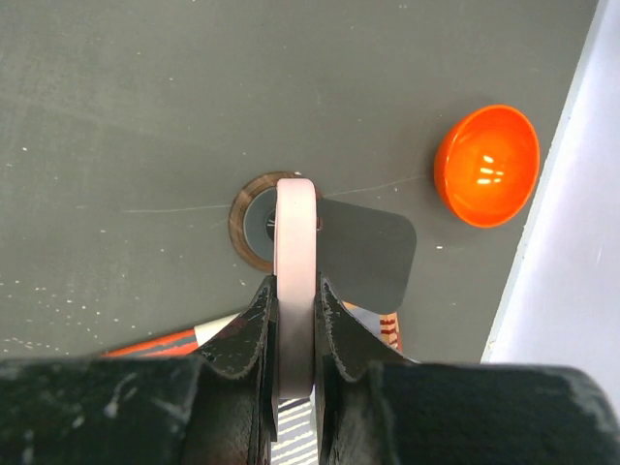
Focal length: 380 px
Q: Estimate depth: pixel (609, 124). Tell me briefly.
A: The camera is 42.0cm from pixel (609, 124).
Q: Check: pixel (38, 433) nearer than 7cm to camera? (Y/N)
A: Y
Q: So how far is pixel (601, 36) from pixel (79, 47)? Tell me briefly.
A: approx 53.9cm
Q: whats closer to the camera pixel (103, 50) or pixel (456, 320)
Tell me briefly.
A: That would be pixel (103, 50).
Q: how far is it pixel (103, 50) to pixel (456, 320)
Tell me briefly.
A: The distance is about 44.6cm.
